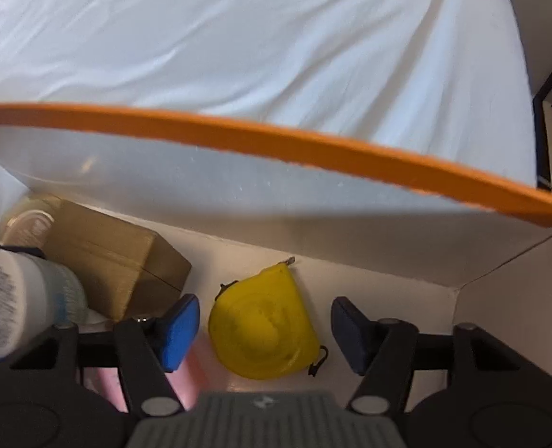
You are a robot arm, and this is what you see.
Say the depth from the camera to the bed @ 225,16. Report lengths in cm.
28.7 cm
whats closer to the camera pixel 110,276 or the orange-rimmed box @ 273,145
the orange-rimmed box @ 273,145
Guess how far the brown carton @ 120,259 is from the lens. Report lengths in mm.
138 mm
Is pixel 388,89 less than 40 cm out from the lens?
yes
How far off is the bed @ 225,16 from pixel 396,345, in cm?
30.9 cm
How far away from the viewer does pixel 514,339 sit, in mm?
112 mm
